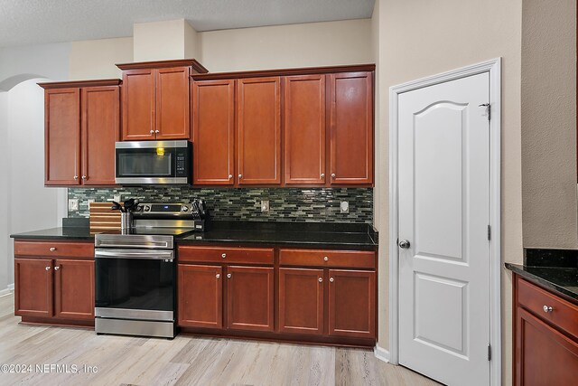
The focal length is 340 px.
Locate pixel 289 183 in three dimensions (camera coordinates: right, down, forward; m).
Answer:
(0.00, -0.09, 3.14)

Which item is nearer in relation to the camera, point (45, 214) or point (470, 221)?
point (470, 221)

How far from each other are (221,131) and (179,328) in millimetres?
1819

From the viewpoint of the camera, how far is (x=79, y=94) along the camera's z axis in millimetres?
3451

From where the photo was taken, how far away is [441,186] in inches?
90.7

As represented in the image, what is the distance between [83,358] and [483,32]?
3.58 m

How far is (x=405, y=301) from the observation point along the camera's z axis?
8.27ft

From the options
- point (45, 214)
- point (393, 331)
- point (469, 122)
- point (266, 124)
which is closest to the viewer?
point (469, 122)

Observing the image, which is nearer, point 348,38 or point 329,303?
point 329,303

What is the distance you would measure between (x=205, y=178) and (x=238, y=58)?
4.37ft

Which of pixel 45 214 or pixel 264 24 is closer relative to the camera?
pixel 264 24

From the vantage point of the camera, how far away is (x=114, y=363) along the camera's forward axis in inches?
100

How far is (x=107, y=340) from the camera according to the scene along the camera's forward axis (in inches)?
116

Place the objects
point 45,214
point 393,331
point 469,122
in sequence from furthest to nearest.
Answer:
point 45,214 > point 393,331 > point 469,122

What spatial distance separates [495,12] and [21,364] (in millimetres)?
3975

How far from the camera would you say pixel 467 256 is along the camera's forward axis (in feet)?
7.16

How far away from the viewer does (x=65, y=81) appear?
346 centimetres

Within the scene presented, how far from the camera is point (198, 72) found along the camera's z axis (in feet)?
11.2

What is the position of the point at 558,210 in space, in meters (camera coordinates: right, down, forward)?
(1.48, 0.09, 1.89)

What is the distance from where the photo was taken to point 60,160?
3.49m

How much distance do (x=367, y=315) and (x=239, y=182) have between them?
1.60 meters

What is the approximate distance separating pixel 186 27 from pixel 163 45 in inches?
11.7

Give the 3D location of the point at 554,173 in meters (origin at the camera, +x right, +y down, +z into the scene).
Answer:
(1.46, -0.11, 1.89)
